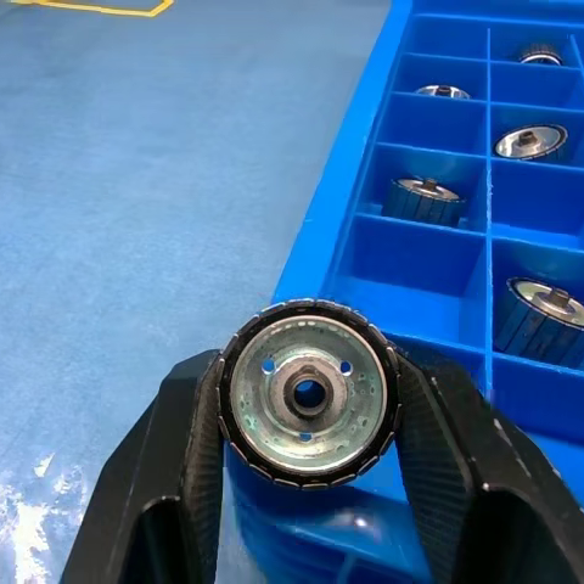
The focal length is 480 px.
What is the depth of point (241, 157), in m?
0.298
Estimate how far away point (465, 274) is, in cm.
19.0
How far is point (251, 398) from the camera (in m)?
0.091
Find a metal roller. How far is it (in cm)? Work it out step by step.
Location: (309, 391)
Opposite edges: (308, 301), (308, 488)
Apparent span = 488 - 301 = 187 px
Actual span ≈ 3.4 cm
Depth = focal length * actual span / apparent span = 480 * 3.4 / 187 = 8.7 cm
